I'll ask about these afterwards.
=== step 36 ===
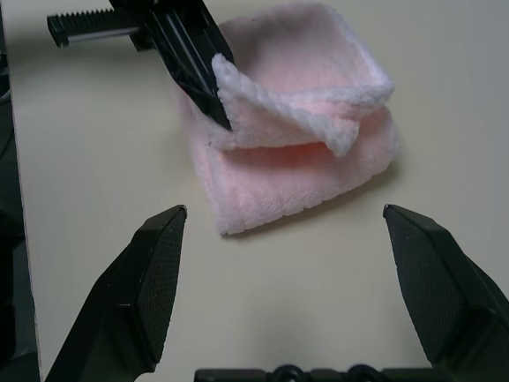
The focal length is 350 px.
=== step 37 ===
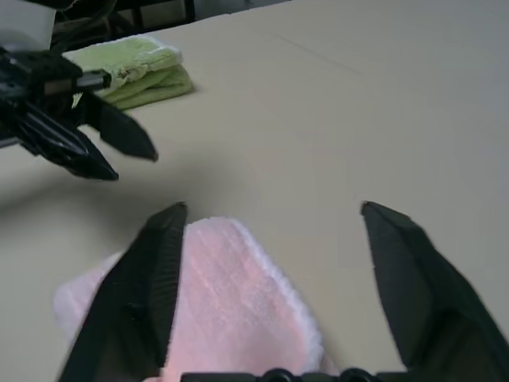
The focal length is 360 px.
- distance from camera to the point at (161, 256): 10.1cm
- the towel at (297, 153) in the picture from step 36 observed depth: 25.2cm
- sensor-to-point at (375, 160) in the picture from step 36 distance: 25.2cm
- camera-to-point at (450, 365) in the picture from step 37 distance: 8.4cm
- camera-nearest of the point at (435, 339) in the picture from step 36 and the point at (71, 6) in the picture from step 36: the point at (435, 339) in the picture from step 36
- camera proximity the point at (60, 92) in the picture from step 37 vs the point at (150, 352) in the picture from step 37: the point at (150, 352) in the picture from step 37
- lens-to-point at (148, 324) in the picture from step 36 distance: 8.6cm
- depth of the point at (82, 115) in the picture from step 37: 27.9cm
